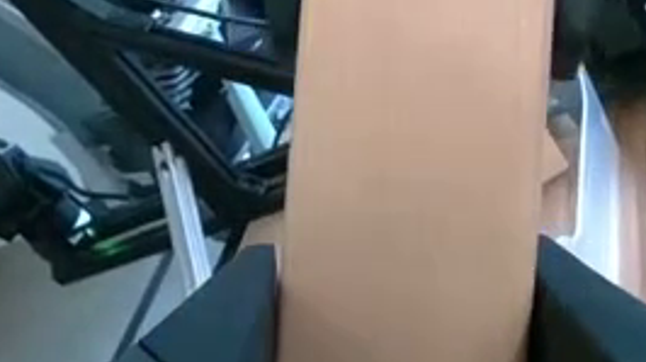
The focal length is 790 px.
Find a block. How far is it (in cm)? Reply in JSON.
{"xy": [426, 18], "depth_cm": 9.3}
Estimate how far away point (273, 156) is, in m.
0.737
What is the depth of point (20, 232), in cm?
81.8
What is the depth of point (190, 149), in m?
0.677
